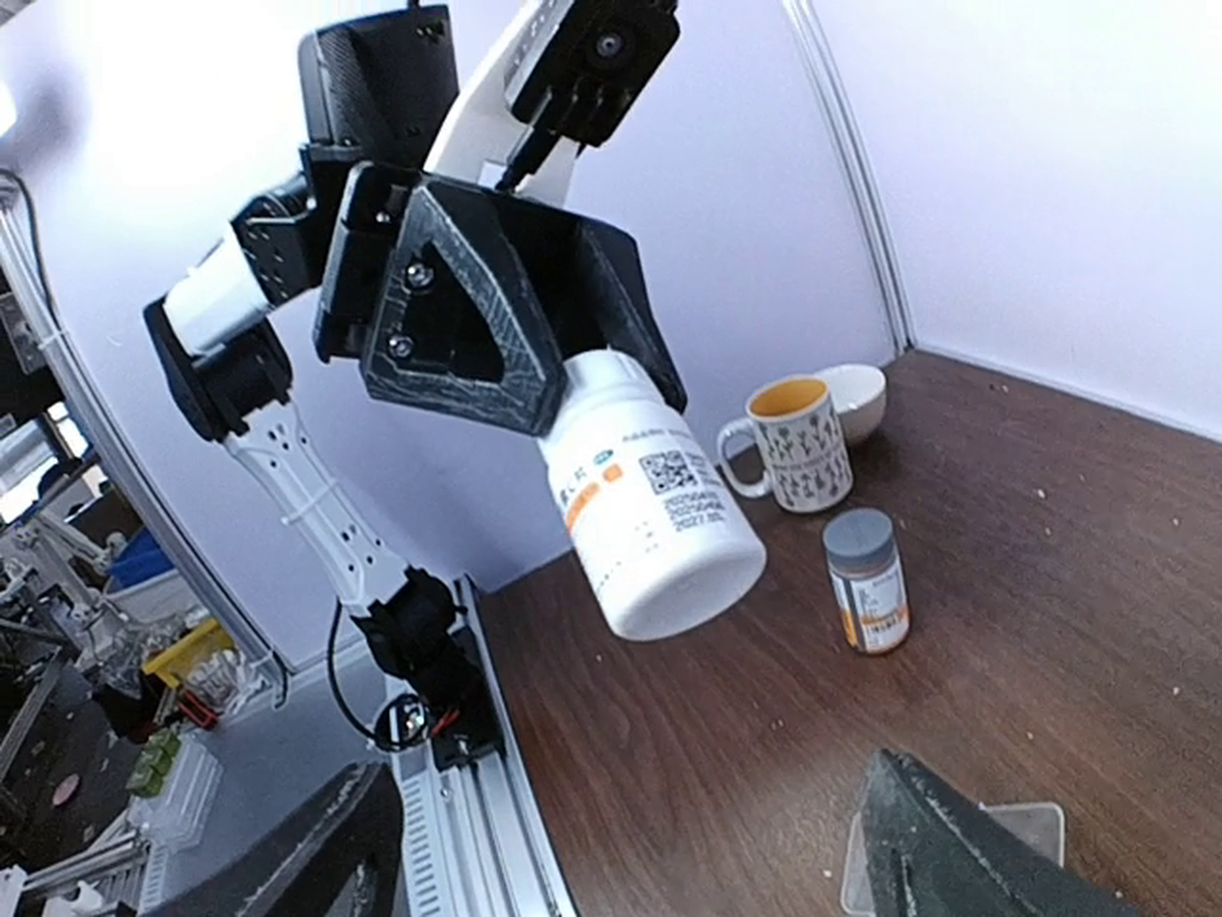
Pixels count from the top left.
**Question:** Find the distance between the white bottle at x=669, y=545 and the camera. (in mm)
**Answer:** Maybe 110 mm.

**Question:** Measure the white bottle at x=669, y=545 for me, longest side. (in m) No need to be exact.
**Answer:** It comes to about 0.05 m.

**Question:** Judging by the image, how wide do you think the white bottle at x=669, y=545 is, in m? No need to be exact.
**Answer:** I'd say 0.03 m.

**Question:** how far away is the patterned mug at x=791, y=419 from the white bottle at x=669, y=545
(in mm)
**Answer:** About 513 mm apart.

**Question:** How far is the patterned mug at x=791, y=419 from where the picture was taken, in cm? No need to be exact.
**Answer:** I'd say 60 cm.

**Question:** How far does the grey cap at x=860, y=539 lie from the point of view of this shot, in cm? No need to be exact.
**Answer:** 43 cm or so.

